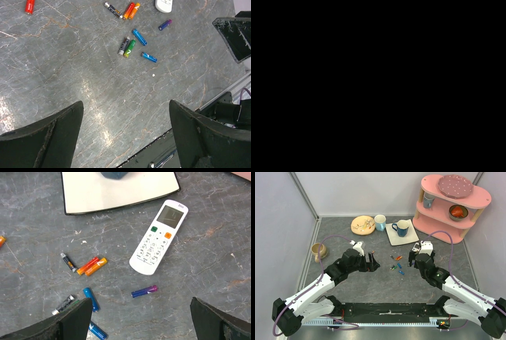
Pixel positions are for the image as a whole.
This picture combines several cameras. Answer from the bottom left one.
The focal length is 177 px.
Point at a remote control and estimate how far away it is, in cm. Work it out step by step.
Position in the image: (158, 237)
Edge pixels: (147, 230), (170, 243)
Span in the image = √((170 - 147)² + (243 - 230)²) = 26 px
Physical span ≈ 4.6 cm
Distance from the camera = focal length · physical span / span in the image = 177 · 4.6 / 26 = 31.3 cm
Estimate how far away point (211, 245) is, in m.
0.312
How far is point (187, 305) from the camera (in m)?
0.290
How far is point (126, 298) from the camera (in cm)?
29.7
